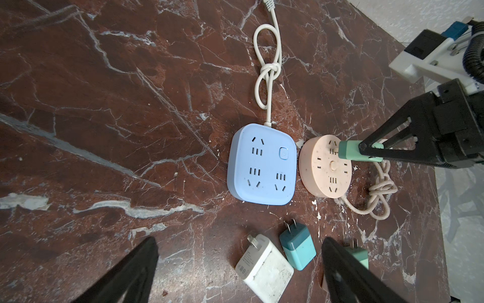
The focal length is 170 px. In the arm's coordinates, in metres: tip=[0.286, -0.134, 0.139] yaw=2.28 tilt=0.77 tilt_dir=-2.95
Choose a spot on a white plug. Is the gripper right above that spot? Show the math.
White plug: pixel (264, 269)
Where the gripper would land: (192, 213)
Error right in the picture ≈ 0.084 m
Error up in the picture ≈ -0.064 m
Picture right, in the arm's axes = (cos(yaw), sin(yaw)) = (cos(2.28), sin(2.28)) = (-0.651, 0.759)
Picture up, in the arm's axes = (-sin(yaw), cos(yaw)) = (-0.759, -0.651)
Move = error right * picture right + error up * picture up = 0.084 * (-0.651, 0.759) + (-0.064) * (-0.759, -0.651) = (-0.006, 0.105) m
New position = tip + move = (0.286, -0.134) + (-0.006, 0.105) = (0.280, -0.029) m
Distance to move = sqrt((-0.006)^2 + 0.105^2) = 0.105 m
Lined up (within 0.02 m)? 0.105 >= 0.02, so no
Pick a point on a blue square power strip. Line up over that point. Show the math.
Blue square power strip: pixel (261, 171)
Where the gripper would land: (192, 213)
Error right in the picture ≈ 0.080 m
Error up in the picture ≈ 0.049 m
Picture right, in the arm's axes = (cos(yaw), sin(yaw)) = (cos(2.28), sin(2.28)) = (-0.651, 0.759)
Picture up, in the arm's axes = (-sin(yaw), cos(yaw)) = (-0.759, -0.651)
Move = error right * picture right + error up * picture up = 0.080 * (-0.651, 0.759) + 0.049 * (-0.759, -0.651) = (-0.089, 0.029) m
New position = tip + move = (0.286, -0.134) + (-0.089, 0.029) = (0.197, -0.105) m
Distance to move = sqrt((-0.089)^2 + 0.029^2) = 0.094 m
Lined up before moving (within 0.02 m)? 0.094 >= 0.02, so no
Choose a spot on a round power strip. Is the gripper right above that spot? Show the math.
Round power strip: pixel (325, 172)
Where the gripper would land: (192, 213)
Error right in the picture ≈ 0.205 m
Error up in the picture ≈ 0.051 m
Picture right, in the arm's axes = (cos(yaw), sin(yaw)) = (cos(2.28), sin(2.28)) = (-0.651, 0.759)
Picture up, in the arm's axes = (-sin(yaw), cos(yaw)) = (-0.759, -0.651)
Move = error right * picture right + error up * picture up = 0.205 * (-0.651, 0.759) + 0.051 * (-0.759, -0.651) = (-0.172, 0.122) m
New position = tip + move = (0.286, -0.134) + (-0.172, 0.122) = (0.114, -0.012) m
Distance to move = sqrt((-0.172)^2 + 0.122^2) = 0.211 m
Lined up (within 0.02 m)? 0.211 >= 0.02, so no
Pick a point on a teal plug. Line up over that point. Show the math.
Teal plug: pixel (296, 241)
Where the gripper would land: (192, 213)
Error right in the picture ≈ 0.141 m
Error up in the picture ≈ -0.042 m
Picture right, in the arm's axes = (cos(yaw), sin(yaw)) = (cos(2.28), sin(2.28)) = (-0.651, 0.759)
Picture up, in the arm's axes = (-sin(yaw), cos(yaw)) = (-0.759, -0.651)
Move = error right * picture right + error up * picture up = 0.141 * (-0.651, 0.759) + (-0.042) * (-0.759, -0.651) = (-0.060, 0.134) m
New position = tip + move = (0.286, -0.134) + (-0.060, 0.134) = (0.226, 0.000) m
Distance to move = sqrt((-0.060)^2 + 0.134^2) = 0.147 m
Lined up before moving (within 0.02 m)? 0.147 >= 0.02, so no
